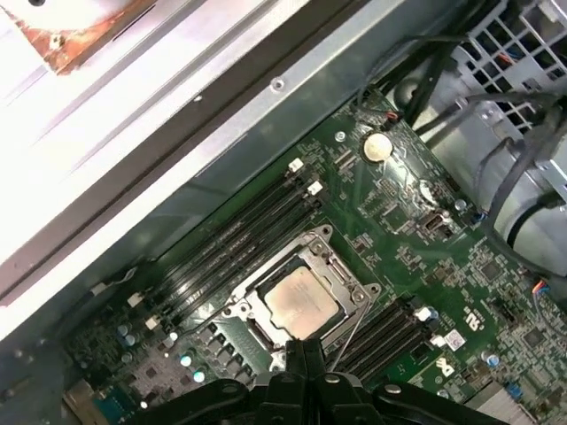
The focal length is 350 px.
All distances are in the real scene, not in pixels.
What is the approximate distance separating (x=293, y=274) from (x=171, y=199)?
0.492ft

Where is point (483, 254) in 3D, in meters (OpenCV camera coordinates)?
(0.148, 0.028, 0.255)

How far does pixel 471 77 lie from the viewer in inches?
10.30

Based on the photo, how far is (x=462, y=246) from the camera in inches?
10.08

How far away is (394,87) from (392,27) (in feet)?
0.335

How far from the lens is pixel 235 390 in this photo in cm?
10.1

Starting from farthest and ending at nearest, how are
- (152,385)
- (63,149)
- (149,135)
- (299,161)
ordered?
(63,149)
(152,385)
(299,161)
(149,135)

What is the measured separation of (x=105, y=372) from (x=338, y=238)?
0.199 metres

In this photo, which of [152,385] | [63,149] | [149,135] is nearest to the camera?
[149,135]

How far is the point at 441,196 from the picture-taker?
0.840ft

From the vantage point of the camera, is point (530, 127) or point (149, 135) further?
point (530, 127)

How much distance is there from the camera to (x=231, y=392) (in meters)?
0.102

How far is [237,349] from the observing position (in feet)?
0.851

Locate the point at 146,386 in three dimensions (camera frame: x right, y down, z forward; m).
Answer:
(-0.102, 0.128, 0.262)

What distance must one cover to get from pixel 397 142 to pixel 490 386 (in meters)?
0.189

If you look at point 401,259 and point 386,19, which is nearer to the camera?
point 386,19

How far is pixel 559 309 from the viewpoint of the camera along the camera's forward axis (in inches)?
10.02

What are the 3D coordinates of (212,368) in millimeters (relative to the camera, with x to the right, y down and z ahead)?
(-52, 113, 260)

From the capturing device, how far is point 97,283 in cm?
21.8

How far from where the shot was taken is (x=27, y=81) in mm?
284

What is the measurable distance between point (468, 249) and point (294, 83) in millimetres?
208

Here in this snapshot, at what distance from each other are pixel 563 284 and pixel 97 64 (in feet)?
1.274

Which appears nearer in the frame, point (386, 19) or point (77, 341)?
point (386, 19)
